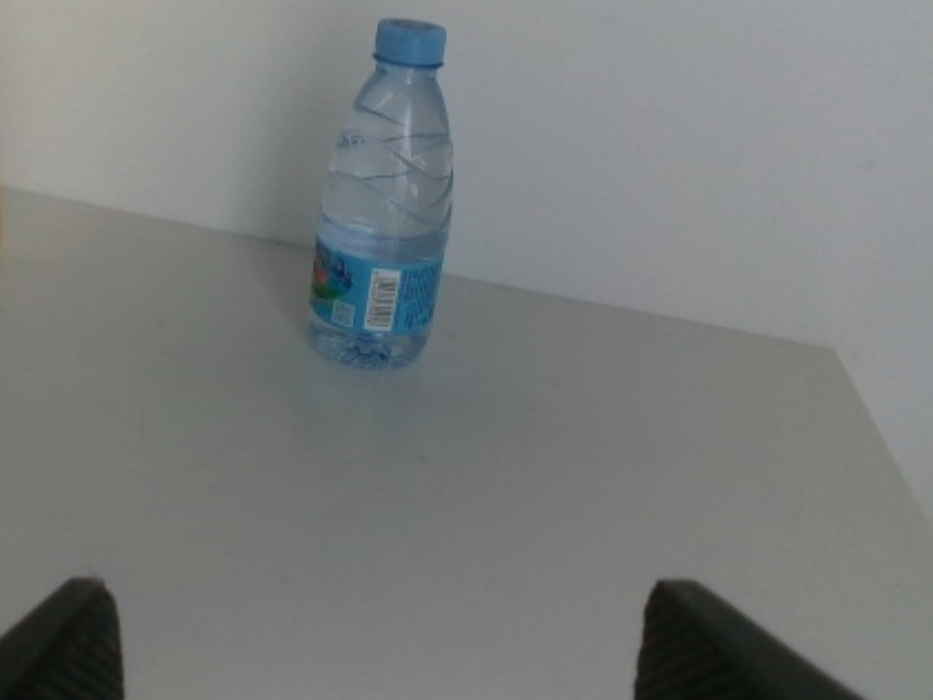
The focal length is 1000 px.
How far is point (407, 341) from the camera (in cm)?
51.7
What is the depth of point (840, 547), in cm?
43.6
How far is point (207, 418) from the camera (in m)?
0.465
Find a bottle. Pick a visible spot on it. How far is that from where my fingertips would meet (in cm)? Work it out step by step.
Where the fingertips would meet: pixel (380, 654), depth: about 11.9 cm
Bottle: pixel (385, 214), depth: about 48.2 cm
Ahead = object depth - fingertip depth = 48.2 - 11.9 = 36.3 cm
Right of the fingertips: about 2.5 cm
Down from the fingertips: about -11.3 cm
Straight-line distance = sqrt(ahead^2 + right^2 + down^2) = sqrt(36.3^2 + 2.5^2 + (-11.3)^2) = 38.1 cm
